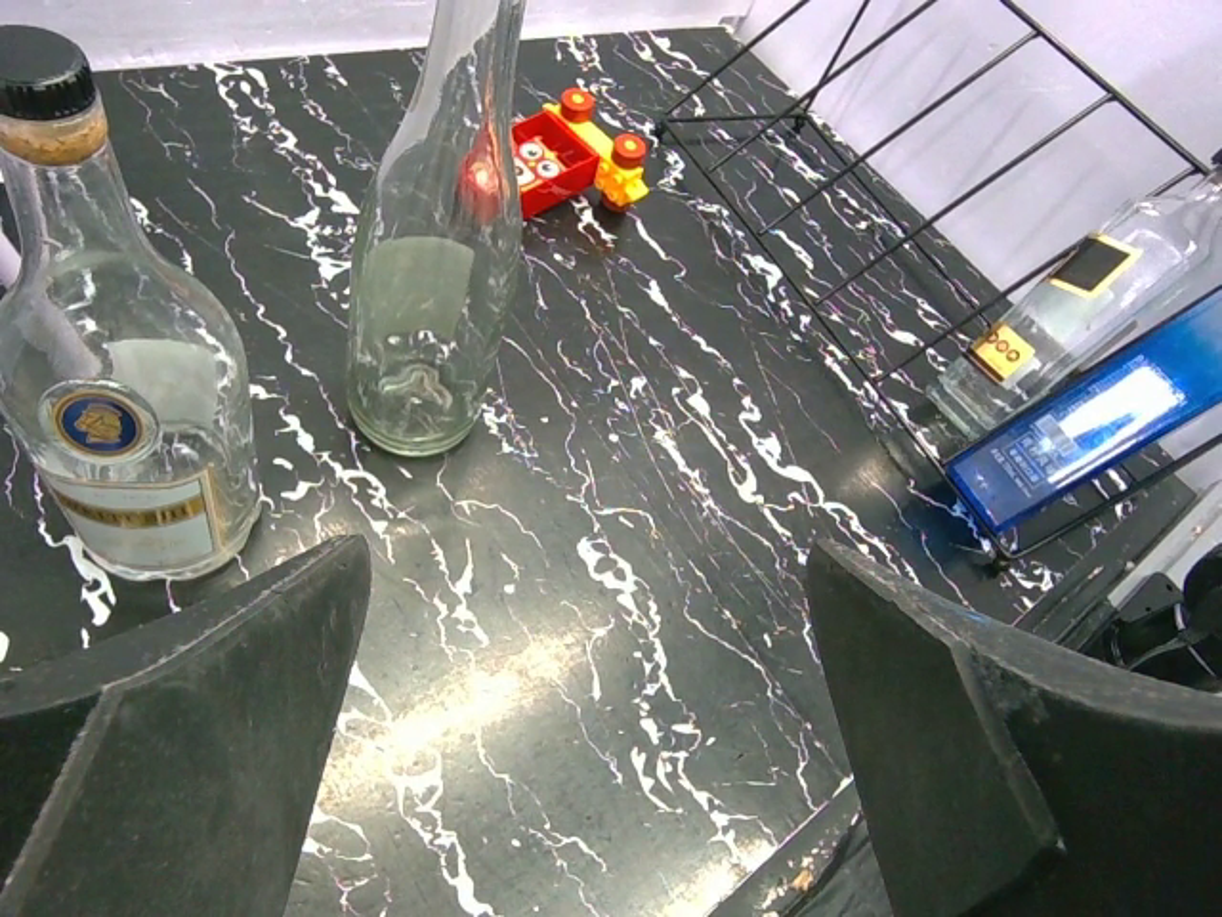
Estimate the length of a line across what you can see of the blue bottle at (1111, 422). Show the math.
Actual span ≈ 6.2 cm
Edges: (1080, 375), (1131, 453)
Span in the image = √((1131 - 1080)² + (453 - 375)²) = 93 px
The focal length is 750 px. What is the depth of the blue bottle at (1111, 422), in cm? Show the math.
Distance from the camera = focal length · actual span / span in the image = 750 · 6.2 / 93 = 50.0 cm
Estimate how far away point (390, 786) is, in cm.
35.8
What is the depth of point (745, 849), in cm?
39.2
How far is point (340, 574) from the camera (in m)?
0.13
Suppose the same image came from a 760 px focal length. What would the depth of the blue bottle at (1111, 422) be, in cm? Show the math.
Distance from the camera = focal length · actual span / span in the image = 760 · 6.2 / 93 = 50.7 cm
